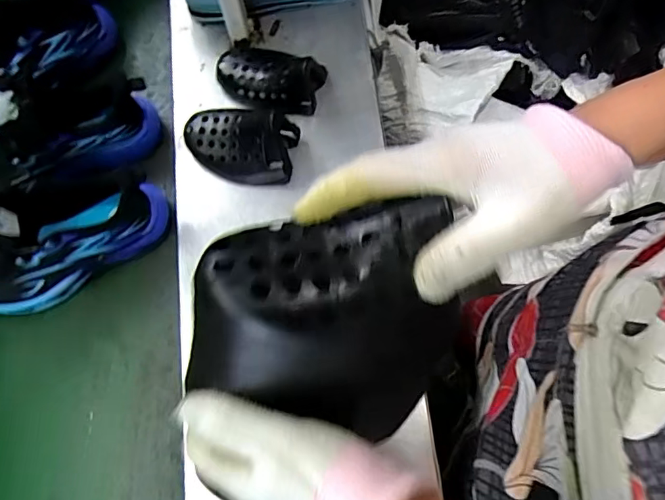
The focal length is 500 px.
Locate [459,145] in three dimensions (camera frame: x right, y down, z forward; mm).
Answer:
(60, -50, 238)

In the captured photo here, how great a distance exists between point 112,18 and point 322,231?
0.523 metres

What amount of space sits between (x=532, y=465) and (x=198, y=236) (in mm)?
395

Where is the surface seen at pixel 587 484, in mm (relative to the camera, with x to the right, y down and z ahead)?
(163, 149, 320)

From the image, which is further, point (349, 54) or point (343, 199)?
point (349, 54)

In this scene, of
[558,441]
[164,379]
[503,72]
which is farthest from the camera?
[503,72]

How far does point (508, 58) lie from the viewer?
67.9 centimetres

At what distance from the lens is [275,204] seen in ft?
1.817

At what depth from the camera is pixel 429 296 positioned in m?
0.233

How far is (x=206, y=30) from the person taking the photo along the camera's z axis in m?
0.608

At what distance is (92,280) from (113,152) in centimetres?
13.9

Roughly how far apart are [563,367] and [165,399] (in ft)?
1.216

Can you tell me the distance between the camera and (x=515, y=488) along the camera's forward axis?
444 millimetres

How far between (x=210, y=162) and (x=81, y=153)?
0.133 meters

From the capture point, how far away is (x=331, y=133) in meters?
0.580

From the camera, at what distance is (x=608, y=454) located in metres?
0.318

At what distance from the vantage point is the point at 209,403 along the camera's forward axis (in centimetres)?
25.2

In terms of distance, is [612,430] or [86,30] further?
[86,30]

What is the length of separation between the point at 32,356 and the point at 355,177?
18.23 inches

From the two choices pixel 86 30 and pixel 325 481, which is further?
pixel 86 30

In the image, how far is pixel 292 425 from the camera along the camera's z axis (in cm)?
23.7

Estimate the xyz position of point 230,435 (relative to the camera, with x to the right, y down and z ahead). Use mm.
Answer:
(-49, 90, 243)

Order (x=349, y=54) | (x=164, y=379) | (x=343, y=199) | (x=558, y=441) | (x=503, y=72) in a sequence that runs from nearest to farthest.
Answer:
(x=343, y=199) → (x=558, y=441) → (x=164, y=379) → (x=349, y=54) → (x=503, y=72)
